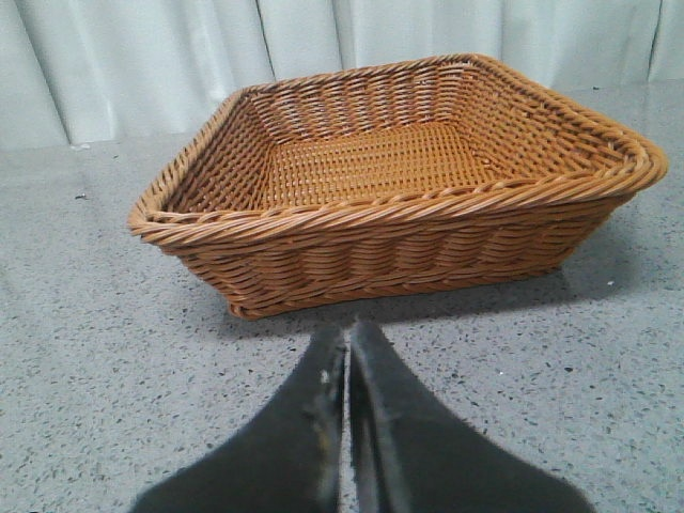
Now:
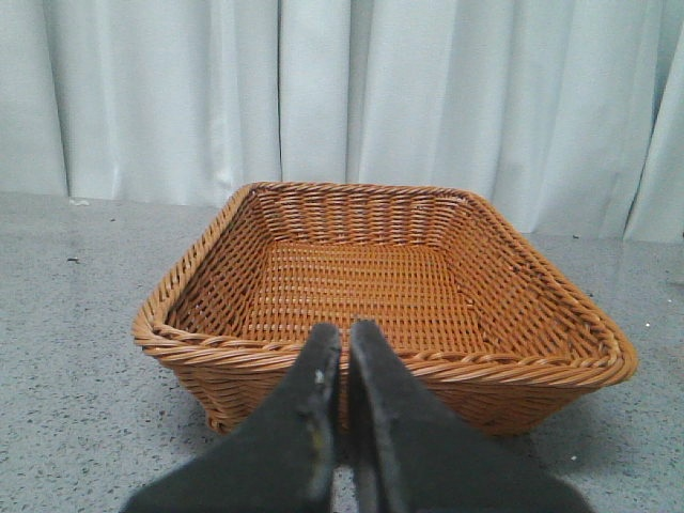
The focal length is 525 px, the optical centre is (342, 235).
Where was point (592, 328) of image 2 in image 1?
[616, 144]
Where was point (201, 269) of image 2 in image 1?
[196, 168]
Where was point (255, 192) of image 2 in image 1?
[248, 97]
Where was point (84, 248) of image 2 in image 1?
[91, 185]
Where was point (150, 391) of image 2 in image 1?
[170, 294]
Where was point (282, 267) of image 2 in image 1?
[288, 166]
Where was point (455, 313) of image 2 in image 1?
[472, 175]
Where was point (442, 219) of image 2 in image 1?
[449, 90]
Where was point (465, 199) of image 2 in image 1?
[470, 62]
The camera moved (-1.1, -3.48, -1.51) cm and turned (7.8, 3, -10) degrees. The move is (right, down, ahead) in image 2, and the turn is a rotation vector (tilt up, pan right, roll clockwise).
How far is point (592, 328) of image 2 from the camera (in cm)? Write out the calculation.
Match in image 1: (616, 144)
Lens distortion: small
Without the rotation = (616, 144) rotated by (-7.8, -3, 10) degrees = (585, 262)
Disparity in y = 262 - 328 = -66 px
Pixels from centre = 262 - 235 = 27 px
Depth = (focal length · move down - pixels from centre · move ahead) / disparity = (525 · (-3.48) - 27 · (-1.51)) / (-66) = (-1827 - (-40.77)) / (-66) = -1786.23 / (-66) = 27.1 cm
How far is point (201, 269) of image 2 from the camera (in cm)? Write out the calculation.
Match in image 1: (196, 168)
Lens distortion: small
Without the rotation = (196, 168) rotated by (-7.8, -3, 10) degrees = (176, 212)
Disparity in y = 212 - 269 = -57 px
Pixels from centre = 212 - 235 = -23 px
Depth = (focal length · move down - pixels from centre · move ahead) / disparity = (525 · (-3.48) - (-23) · (-1.51)) / (-57) = (-1827 - 34.73) / (-57) = -1861.73 / (-57) = 32.7 cm
